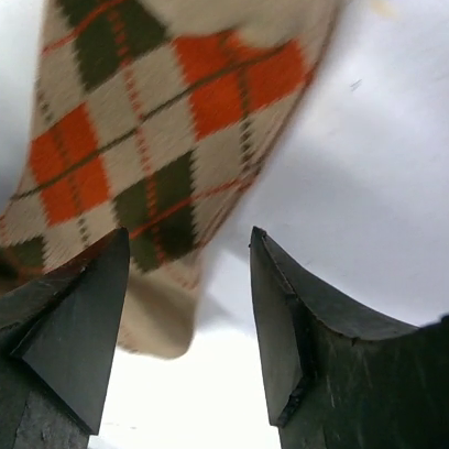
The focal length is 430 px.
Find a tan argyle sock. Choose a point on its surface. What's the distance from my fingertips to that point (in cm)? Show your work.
Where the fingertips would meet: at (188, 239), depth ~ 14.9 cm
Tan argyle sock: at (159, 119), depth ~ 13.7 cm
Forward = object depth - fingertip depth = 13.7 - 14.9 = -1.2 cm
Right of the fingertips ~ -0.9 cm
Down from the fingertips ~ -3.9 cm
Straight-line distance = sqrt(forward**2 + right**2 + down**2) = sqrt((-1.2)**2 + (-0.9)**2 + (-3.9)**2) = 4.2 cm
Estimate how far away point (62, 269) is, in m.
0.107
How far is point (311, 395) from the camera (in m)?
0.063
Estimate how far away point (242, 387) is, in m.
0.218
